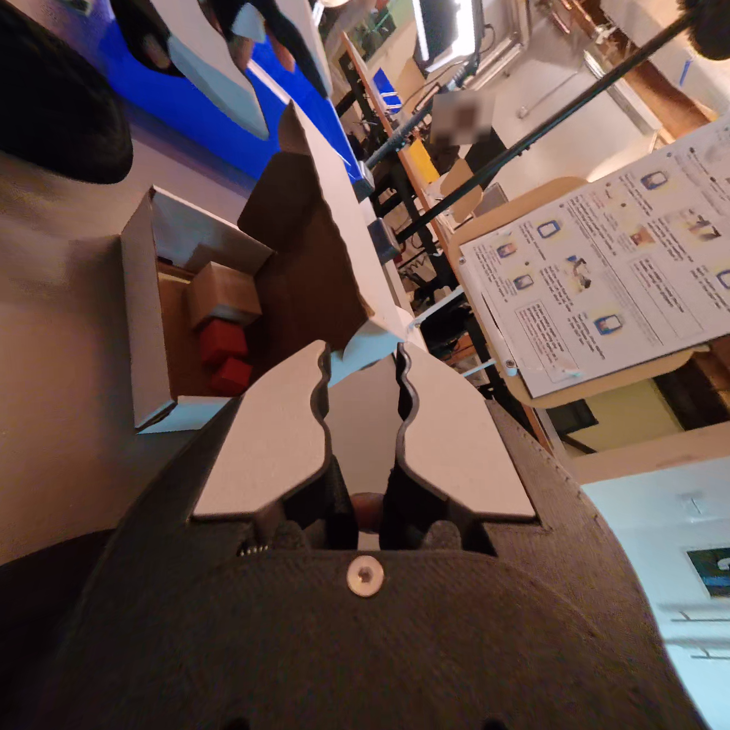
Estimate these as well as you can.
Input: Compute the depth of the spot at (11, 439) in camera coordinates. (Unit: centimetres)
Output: Roughly 14.5 cm
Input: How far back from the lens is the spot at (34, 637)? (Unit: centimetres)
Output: Roughly 11.6 cm
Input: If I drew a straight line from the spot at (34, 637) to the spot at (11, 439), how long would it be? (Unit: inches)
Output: Roughly 3.3 in
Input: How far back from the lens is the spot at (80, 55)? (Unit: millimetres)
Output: Roughly 245 mm
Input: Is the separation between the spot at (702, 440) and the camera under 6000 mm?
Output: Yes
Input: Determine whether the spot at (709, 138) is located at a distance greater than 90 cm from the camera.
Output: No
